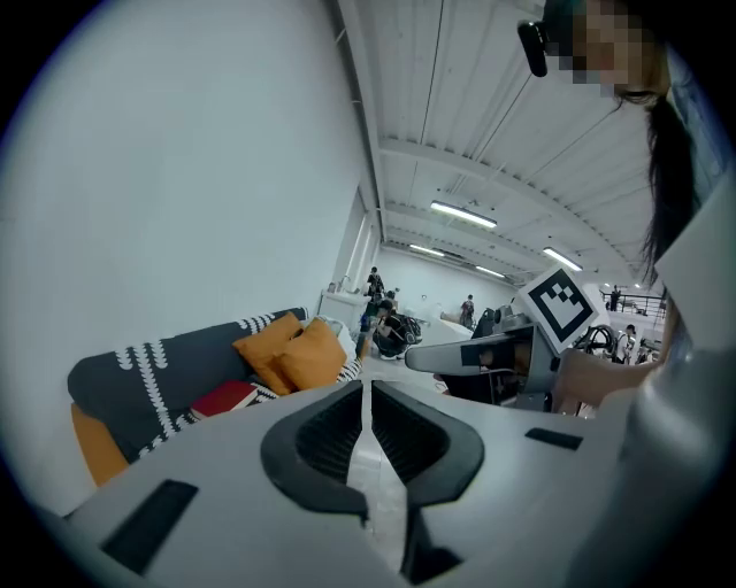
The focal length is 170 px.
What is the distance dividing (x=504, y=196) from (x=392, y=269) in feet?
12.54

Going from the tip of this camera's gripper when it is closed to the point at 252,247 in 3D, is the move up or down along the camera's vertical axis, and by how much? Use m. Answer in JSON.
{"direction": "up", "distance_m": 0.327}

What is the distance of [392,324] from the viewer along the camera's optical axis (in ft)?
8.14

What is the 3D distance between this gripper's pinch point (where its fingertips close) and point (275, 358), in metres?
0.76

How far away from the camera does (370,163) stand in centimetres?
238.4

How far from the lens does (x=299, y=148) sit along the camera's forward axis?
0.87 metres

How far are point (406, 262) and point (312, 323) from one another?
4.85 metres

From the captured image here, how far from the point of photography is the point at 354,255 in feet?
12.22

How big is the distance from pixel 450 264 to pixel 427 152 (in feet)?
13.52

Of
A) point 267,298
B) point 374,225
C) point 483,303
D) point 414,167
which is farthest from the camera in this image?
point 483,303

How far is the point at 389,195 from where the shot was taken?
3.27 metres

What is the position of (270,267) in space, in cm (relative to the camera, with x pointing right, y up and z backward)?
(-62.5, 19.8, -101.1)

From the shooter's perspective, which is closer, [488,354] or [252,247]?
[488,354]

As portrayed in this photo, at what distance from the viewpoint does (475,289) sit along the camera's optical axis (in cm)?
522.5

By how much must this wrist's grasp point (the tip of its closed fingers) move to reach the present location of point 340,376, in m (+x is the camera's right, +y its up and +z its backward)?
(-0.192, -0.467, -0.973)

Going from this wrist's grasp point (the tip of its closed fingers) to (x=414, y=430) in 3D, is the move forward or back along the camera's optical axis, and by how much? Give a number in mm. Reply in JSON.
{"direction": "back", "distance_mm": 45}

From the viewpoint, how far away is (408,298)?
5.54 metres

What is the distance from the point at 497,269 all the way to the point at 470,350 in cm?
613.0

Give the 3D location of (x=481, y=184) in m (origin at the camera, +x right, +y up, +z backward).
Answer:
(1.651, 1.676, -2.013)

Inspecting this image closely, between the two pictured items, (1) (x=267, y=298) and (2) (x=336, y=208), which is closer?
(1) (x=267, y=298)

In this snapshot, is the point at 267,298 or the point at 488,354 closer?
the point at 488,354

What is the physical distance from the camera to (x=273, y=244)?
3.190ft

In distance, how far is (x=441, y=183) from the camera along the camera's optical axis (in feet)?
7.76

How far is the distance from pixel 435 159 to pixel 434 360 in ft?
8.00

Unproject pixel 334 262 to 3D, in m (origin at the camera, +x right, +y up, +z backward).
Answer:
(-0.434, 0.445, -2.115)

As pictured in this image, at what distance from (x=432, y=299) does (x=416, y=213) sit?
9.489ft

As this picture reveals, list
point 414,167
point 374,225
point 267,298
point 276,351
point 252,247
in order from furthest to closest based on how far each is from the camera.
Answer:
point 374,225 → point 414,167 → point 267,298 → point 252,247 → point 276,351
